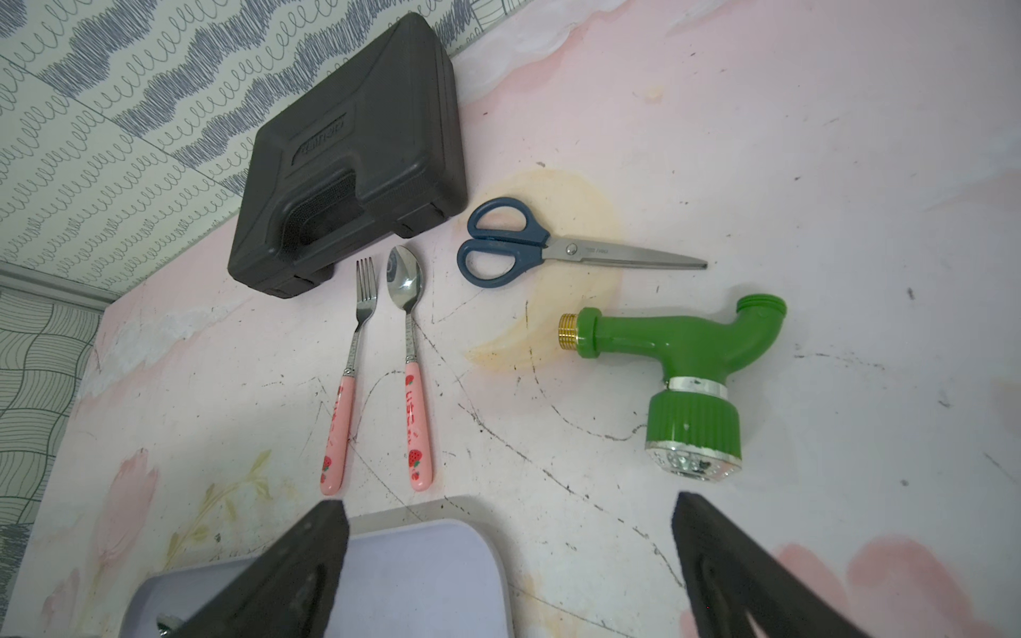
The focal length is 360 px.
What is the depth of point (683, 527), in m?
0.092
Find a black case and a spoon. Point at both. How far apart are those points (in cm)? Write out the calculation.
Black case: at (356, 171), depth ~ 28.1 cm
Spoon: at (402, 264), depth ~ 29.3 cm
Difference across the image ~ 7.4 cm
Depth difference = 29.3 - 28.1 = 1.2 cm
Straight-line distance = sqrt(difference across the image**2 + depth difference**2) = sqrt(7.4**2 + 1.2**2) = 7.5 cm
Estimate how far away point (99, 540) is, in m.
0.399
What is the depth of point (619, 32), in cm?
29.1
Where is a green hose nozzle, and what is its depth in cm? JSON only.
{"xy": [700, 349], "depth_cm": 16.9}
